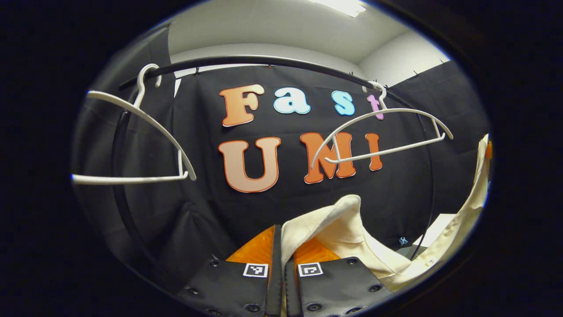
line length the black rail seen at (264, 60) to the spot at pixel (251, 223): 76.7 centimeters
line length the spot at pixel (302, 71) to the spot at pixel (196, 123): 88.2 centimeters
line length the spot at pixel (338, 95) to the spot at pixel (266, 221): 103.2 centimeters
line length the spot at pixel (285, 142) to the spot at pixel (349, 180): 44.7 centimeters
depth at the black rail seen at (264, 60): 17.8 centimeters
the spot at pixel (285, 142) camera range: 76.5 centimeters
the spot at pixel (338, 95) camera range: 85.7 centimeters
